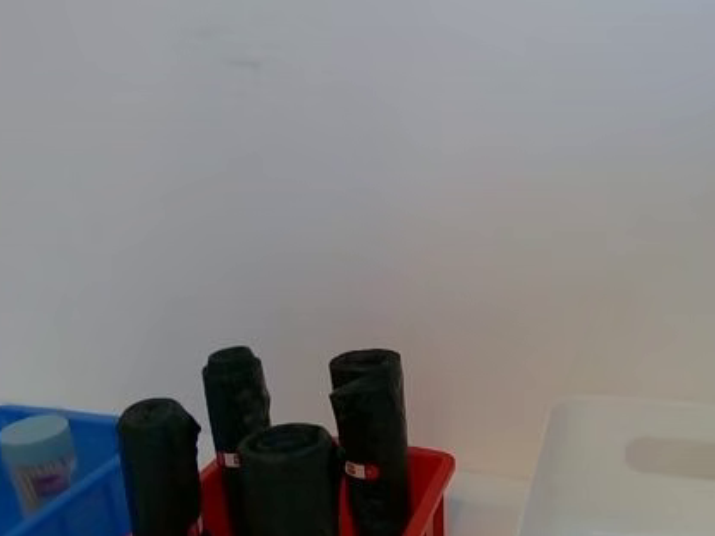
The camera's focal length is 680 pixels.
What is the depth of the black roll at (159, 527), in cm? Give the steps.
True span ≈ 3.7 cm
Edges: (133, 532), (200, 520)
Apparent span = √((200 − 133)² + (532 − 520)²) = 68 px
Depth = focal length × true span / apparent span = 680 × 3.7 / 68 = 37.0 cm
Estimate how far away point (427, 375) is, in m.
0.607
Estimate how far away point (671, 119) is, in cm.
47.4
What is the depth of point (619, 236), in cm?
51.4
